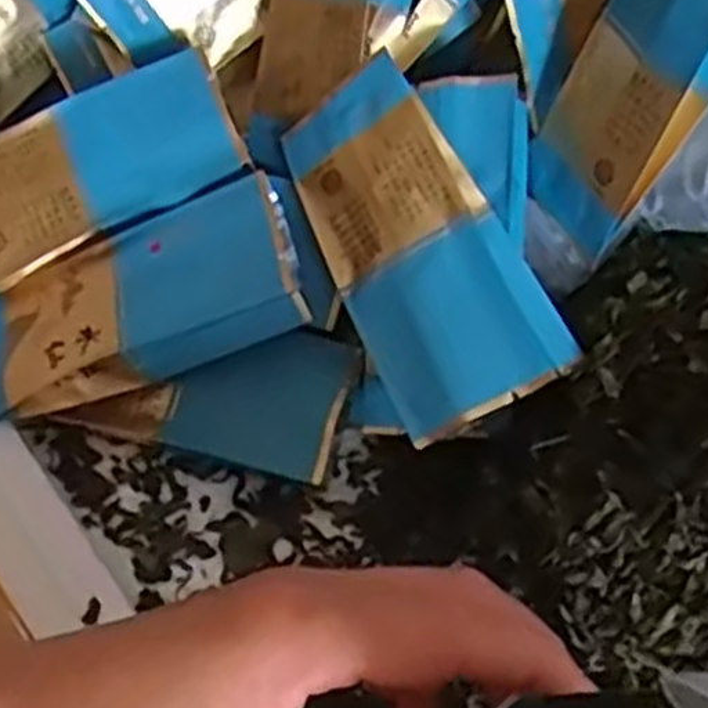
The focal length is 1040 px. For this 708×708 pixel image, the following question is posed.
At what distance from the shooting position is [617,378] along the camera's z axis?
1.101 feet

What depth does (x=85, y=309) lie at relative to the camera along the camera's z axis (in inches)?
14.31

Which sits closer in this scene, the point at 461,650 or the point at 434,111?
the point at 461,650

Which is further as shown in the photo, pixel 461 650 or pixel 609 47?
pixel 609 47

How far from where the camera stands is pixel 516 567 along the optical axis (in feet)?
1.05

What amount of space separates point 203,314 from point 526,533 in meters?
0.13

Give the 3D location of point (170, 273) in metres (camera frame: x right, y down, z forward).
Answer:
(-0.064, -0.028, 0.362)

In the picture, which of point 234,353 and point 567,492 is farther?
point 234,353

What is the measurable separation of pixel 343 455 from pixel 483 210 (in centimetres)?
10.6

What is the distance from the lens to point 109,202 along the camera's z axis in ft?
1.24

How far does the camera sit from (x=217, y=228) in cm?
36.3

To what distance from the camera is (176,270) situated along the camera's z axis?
361 mm

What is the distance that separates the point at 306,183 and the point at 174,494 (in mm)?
122

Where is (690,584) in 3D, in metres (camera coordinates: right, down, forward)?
(0.093, 0.064, 0.288)

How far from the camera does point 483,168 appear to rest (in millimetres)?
365

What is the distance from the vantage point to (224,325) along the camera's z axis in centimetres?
34.8

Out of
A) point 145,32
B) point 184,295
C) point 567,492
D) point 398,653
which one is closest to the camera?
point 398,653

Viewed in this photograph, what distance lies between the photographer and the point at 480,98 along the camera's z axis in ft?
1.22

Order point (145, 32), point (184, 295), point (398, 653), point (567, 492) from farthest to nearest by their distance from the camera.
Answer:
point (145, 32) > point (184, 295) > point (567, 492) > point (398, 653)

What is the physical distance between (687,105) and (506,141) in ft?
0.22

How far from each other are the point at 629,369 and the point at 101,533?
0.19 metres

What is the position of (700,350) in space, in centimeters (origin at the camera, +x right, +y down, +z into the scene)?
(11.4, -0.1, 34.0)

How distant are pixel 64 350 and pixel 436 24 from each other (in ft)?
0.60
